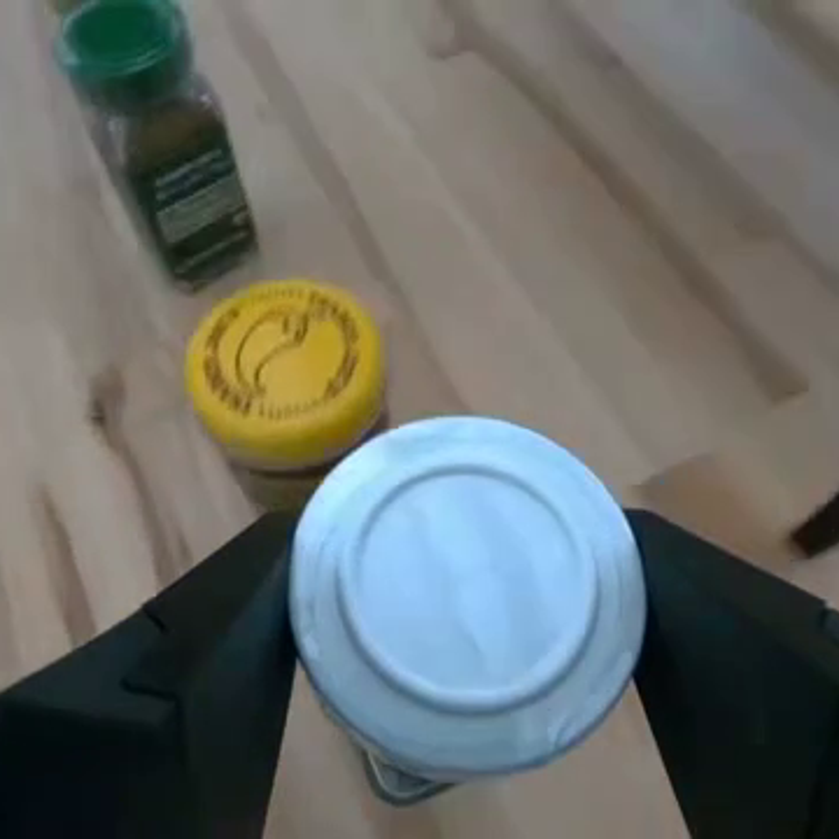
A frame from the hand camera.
the white lid at (469, 593) vs the green jar closest: The white lid
estimated width of the yellow lid at (287, 348): 5 cm
distance camera to the yellow lid at (287, 348): 19 cm
